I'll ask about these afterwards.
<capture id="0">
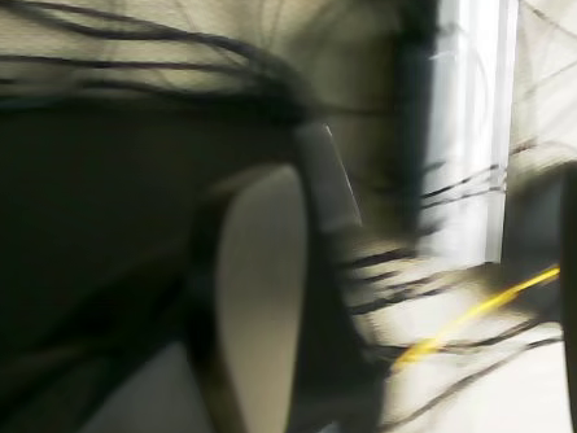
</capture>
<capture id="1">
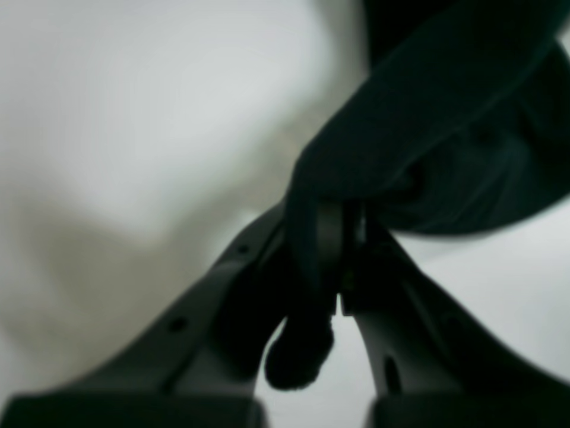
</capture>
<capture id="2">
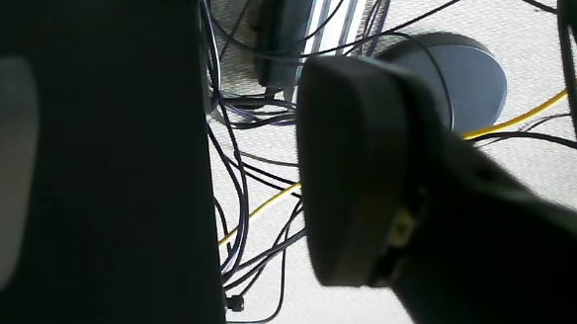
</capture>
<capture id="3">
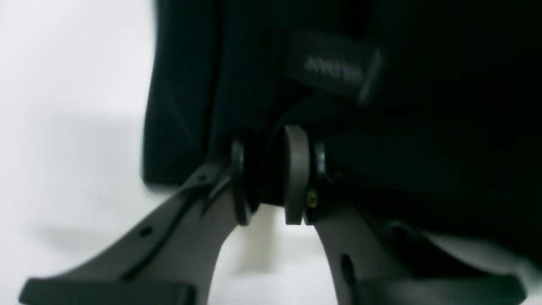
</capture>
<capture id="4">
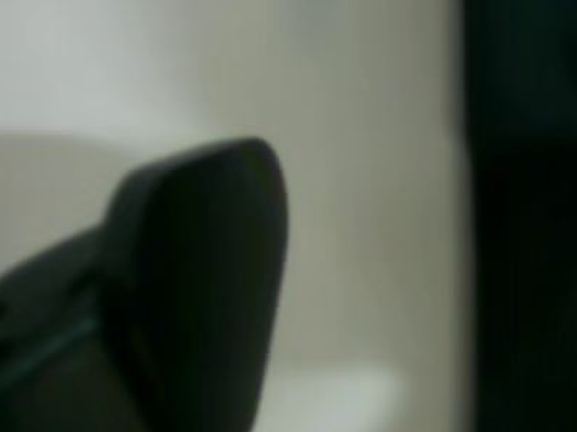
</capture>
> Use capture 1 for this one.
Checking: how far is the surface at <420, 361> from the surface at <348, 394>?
17.0 centimeters
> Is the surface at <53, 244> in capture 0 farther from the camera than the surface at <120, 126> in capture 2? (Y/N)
Y
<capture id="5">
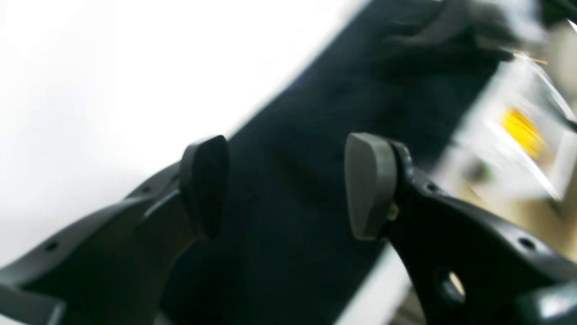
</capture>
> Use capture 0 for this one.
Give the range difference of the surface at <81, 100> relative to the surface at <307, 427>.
38.0 centimeters
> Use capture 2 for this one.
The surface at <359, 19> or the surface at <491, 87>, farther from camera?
the surface at <491, 87>
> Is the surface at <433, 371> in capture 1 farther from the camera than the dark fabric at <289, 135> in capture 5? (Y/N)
N
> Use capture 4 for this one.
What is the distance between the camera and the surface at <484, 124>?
13.9 centimeters
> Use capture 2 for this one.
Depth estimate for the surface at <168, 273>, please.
29.2 centimeters
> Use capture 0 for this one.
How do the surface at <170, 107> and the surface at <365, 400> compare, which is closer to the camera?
the surface at <365, 400>
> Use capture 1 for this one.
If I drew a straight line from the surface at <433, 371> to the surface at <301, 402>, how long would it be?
18.1 centimeters
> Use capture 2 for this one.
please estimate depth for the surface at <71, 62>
40.9 centimeters
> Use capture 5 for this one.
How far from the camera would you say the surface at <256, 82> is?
24.3 centimeters
